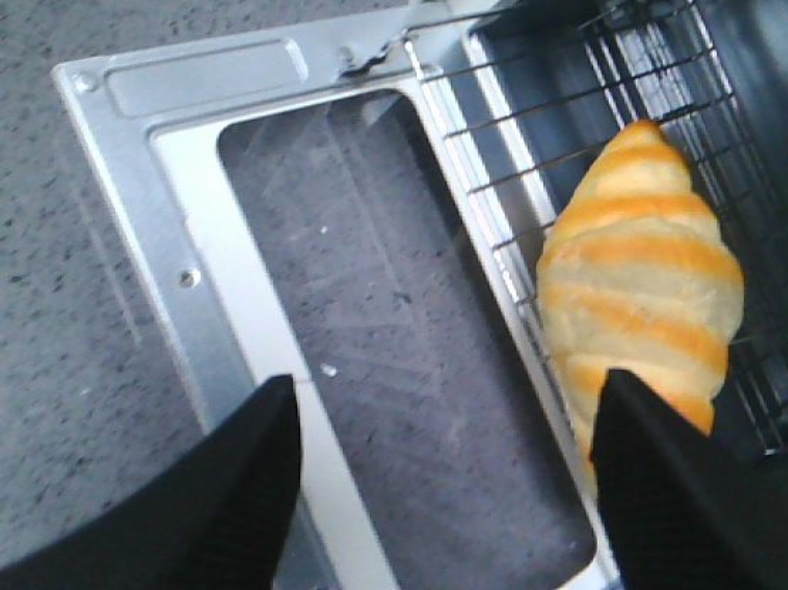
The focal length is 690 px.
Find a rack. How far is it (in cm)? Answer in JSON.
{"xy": [652, 63], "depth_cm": 39.0}
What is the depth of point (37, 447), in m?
0.240
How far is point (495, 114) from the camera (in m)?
0.322
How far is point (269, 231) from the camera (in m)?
0.297
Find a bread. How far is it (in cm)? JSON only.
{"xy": [640, 280], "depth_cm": 23.5}
